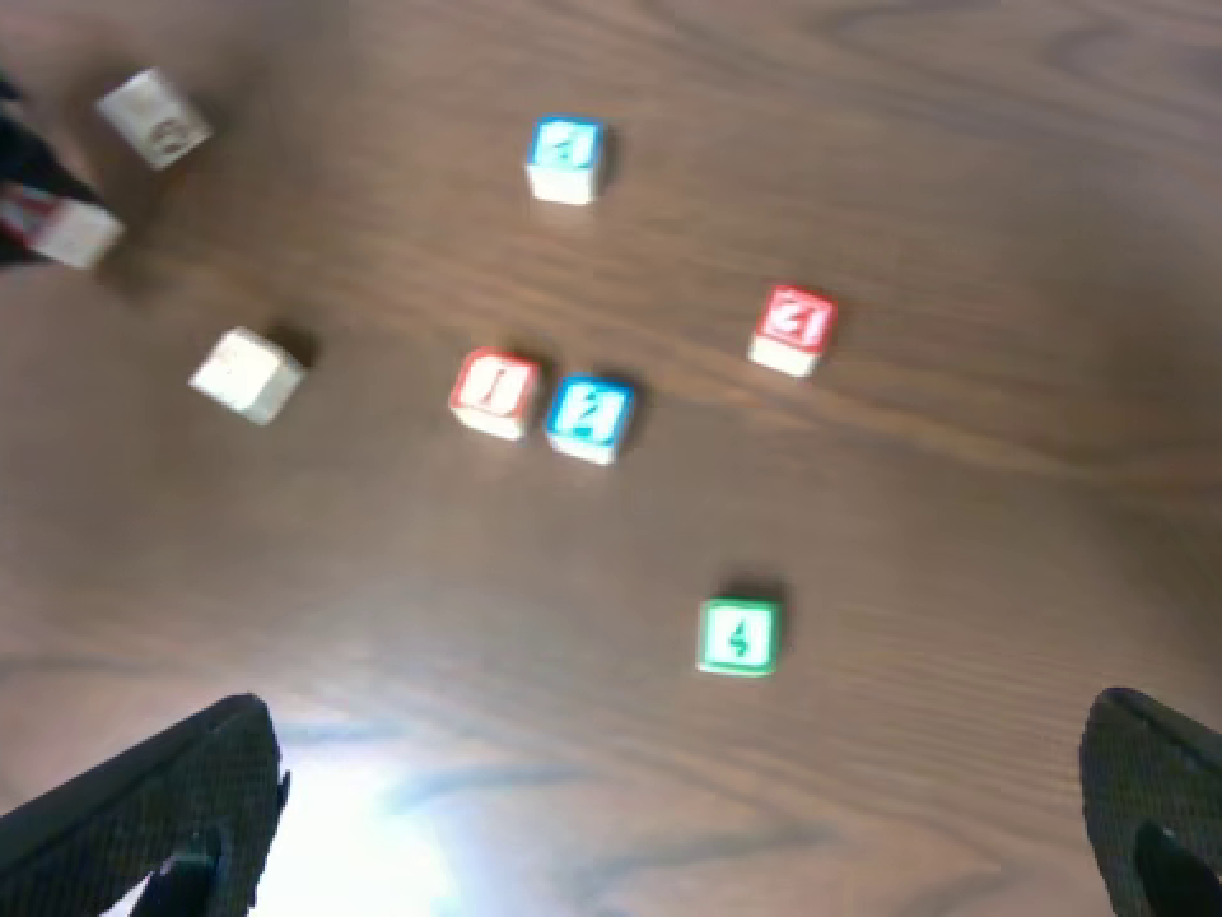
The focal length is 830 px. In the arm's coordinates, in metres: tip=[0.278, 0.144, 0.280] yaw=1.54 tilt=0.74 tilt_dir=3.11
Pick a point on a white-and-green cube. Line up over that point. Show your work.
White-and-green cube: at (739, 627)
Spot straight below the gripper: (664, 728)
Gap right in the picture ~ 0.032 m
Gap up in the picture ~ 0.042 m
Picture right, in the arm's axes = (cos(yaw), sin(yaw)) = (cos(1.54), sin(1.54)) = (0.031, 1.000)
Picture up, in the arm's axes = (-sin(yaw), cos(yaw)) = (-1.000, 0.031)
Move = gap right * picture right + gap up * picture up = 0.032 * (0.031, 1.000) + 0.042 * (-1.000, 0.031) = (-0.041, 0.033) m
New position = tip + move = (0.278, 0.144) + (-0.041, 0.033) = (0.237, 0.177) m
Distance to move = sqrt((-0.041)**2 + 0.033**2) = 0.053 m
Lined up before the move (within 0.02 m)? 0.053 >= 0.02, so no
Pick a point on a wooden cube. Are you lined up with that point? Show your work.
Wooden cube: at (248, 378)
Spot straight below the gripper: (664, 728)
Gap right in the picture ~ -0.195 m
Gap up in the picture ~ 0.152 m
Picture right, in the arm's axes = (cos(yaw), sin(yaw)) = (cos(1.54), sin(1.54)) = (0.031, 1.000)
Picture up, in the arm's axes = (-sin(yaw), cos(yaw)) = (-1.000, 0.031)
Move = gap right * picture right + gap up * picture up = -0.195 * (0.031, 1.000) + 0.152 * (-1.000, 0.031) = (-0.158, -0.190) m
New position = tip + move = (0.278, 0.144) + (-0.158, -0.190) = (0.120, -0.046) m
Distance to move = sqrt((-0.158)**2 + (-0.190)**2) = 0.247 m
Lined up (within 0.02 m)? 0.247 >= 0.02, so no
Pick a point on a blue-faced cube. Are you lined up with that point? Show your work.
Blue-faced cube: at (586, 424)
Spot straight below the gripper: (664, 728)
Gap right in the picture ~ -0.037 m
Gap up in the picture ~ 0.133 m
Picture right, in the arm's axes = (cos(yaw), sin(yaw)) = (cos(1.54), sin(1.54)) = (0.031, 1.000)
Picture up, in the arm's axes = (-sin(yaw), cos(yaw)) = (-1.000, 0.031)
Move = gap right * picture right + gap up * picture up = -0.037 * (0.031, 1.000) + 0.133 * (-1.000, 0.031) = (-0.134, -0.033) m
New position = tip + move = (0.278, 0.144) + (-0.134, -0.033) = (0.144, 0.111) m
Distance to move = sqrt((-0.134)**2 + (-0.033)**2) = 0.138 m
Lined up (within 0.02 m)? 0.138 >= 0.02, so no
